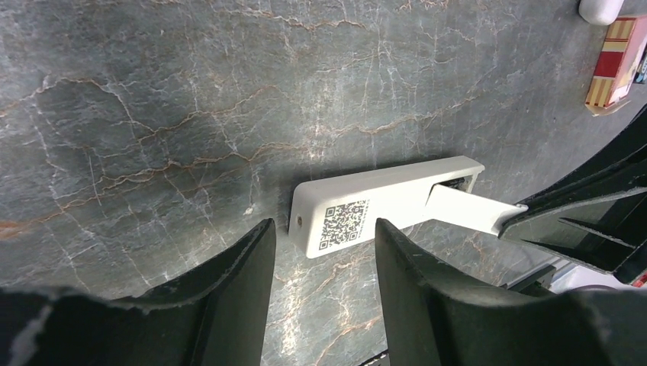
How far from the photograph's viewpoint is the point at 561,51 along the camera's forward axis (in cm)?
29.4

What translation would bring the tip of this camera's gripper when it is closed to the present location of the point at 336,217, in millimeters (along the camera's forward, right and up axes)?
(13, 6, 2)

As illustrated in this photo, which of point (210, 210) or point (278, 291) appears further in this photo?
point (278, 291)

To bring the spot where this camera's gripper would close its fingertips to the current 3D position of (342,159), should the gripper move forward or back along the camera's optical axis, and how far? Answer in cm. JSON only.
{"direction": "forward", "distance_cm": 3.2}

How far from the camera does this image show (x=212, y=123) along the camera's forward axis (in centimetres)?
13.2

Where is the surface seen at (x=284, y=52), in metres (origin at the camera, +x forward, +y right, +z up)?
(0.139, -0.019, 0.056)

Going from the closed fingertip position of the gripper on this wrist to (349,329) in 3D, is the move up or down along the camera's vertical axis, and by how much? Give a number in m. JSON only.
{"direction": "down", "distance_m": 0.091}

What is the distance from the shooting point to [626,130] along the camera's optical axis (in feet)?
0.682

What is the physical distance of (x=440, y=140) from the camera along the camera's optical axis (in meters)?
0.230

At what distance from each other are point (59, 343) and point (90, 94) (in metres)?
0.098

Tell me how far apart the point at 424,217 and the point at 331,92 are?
0.335 ft

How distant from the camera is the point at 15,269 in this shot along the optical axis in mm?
111

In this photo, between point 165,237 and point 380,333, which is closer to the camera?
point 165,237

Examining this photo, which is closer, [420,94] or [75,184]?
[75,184]

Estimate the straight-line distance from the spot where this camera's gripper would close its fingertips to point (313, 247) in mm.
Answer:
19

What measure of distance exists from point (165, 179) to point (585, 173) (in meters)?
0.239

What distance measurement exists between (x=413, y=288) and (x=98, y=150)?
0.111m

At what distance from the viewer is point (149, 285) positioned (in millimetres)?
141

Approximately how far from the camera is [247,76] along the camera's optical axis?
13.4cm

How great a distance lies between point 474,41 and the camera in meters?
0.214

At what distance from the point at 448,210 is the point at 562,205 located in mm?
68

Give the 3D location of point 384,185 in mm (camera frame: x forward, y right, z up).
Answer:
(175, 29, -1)

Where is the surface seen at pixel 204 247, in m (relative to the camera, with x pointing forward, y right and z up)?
(0.150, -0.057, -0.029)

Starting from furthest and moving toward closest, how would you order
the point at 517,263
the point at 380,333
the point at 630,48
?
the point at 517,263 > the point at 630,48 > the point at 380,333

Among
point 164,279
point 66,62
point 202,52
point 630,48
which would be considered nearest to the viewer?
point 66,62

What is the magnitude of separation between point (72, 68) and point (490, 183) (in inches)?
12.07

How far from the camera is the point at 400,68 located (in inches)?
7.20
